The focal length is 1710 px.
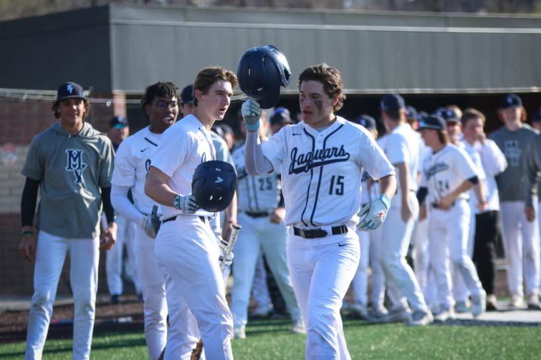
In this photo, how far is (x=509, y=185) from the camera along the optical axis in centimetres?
2274

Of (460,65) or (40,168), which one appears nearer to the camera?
(40,168)

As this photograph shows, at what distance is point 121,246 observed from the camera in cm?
2381

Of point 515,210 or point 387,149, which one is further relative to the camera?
point 515,210

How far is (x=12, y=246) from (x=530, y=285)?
868cm

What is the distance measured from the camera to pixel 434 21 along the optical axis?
112 ft

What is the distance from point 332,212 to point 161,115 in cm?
286

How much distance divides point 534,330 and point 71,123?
5.98 m

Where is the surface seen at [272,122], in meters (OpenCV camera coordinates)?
(0.02, -0.69, 20.42)

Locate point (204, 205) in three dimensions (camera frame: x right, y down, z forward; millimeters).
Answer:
(-399, 155, 10327)

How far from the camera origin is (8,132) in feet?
88.3

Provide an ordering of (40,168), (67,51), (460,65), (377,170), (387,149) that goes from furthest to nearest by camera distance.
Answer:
(460,65), (67,51), (387,149), (40,168), (377,170)

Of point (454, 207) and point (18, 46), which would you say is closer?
point (454, 207)

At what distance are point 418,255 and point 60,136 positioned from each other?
803cm

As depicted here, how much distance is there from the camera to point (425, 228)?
21.0 m

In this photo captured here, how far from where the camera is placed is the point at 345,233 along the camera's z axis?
11.3m

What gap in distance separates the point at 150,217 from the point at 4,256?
14312mm

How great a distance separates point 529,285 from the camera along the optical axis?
70.1 feet

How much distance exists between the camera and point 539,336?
1709 centimetres

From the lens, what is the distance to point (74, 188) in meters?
14.3

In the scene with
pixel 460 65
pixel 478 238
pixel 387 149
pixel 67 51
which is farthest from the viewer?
pixel 460 65

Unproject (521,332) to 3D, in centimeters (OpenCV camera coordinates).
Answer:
(258, 157, 1757)

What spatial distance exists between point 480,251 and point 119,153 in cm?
958
